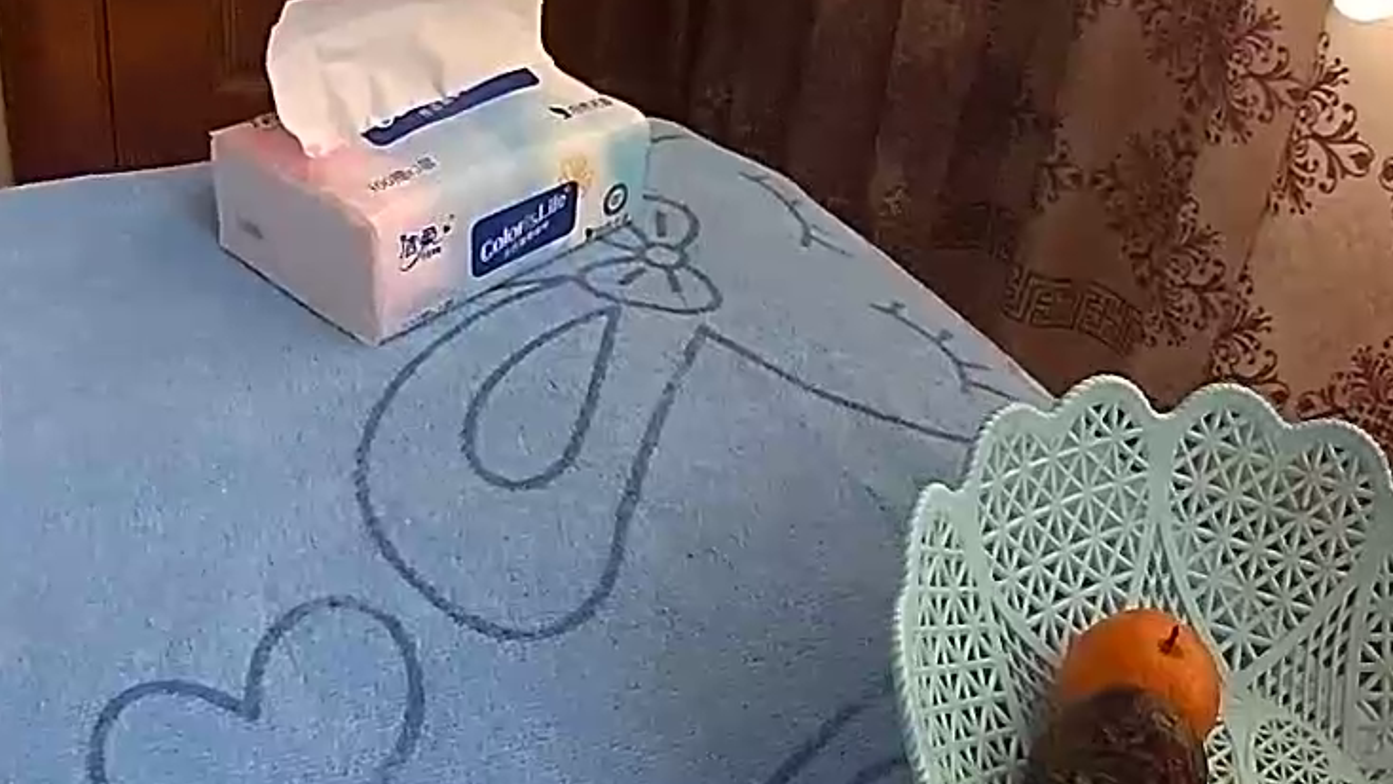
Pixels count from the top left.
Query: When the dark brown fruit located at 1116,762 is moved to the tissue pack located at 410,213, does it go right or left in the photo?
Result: Left.
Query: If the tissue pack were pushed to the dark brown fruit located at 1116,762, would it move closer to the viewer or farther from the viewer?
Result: Closer.
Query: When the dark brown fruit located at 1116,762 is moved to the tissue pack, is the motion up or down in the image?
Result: Up.
